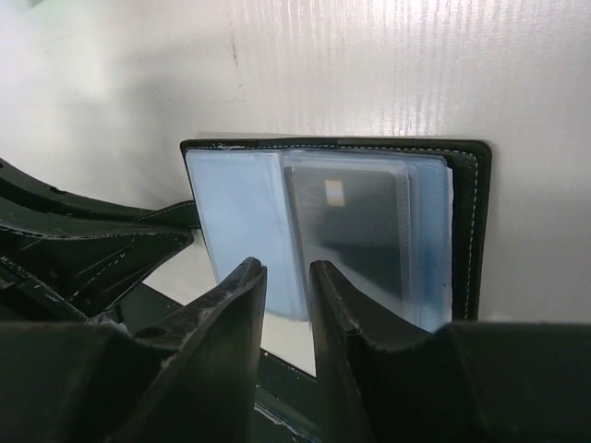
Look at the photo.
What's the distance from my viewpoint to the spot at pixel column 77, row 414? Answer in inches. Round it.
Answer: It's roughly 1in from the lens.
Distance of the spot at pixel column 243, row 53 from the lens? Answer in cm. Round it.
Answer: The depth is 17cm.
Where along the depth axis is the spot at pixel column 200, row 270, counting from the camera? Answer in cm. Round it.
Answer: Roughly 27cm from the viewpoint.
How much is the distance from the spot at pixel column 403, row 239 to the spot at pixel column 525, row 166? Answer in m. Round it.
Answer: About 0.05m.
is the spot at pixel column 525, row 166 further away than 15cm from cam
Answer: no
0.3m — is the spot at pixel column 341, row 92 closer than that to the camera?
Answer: yes
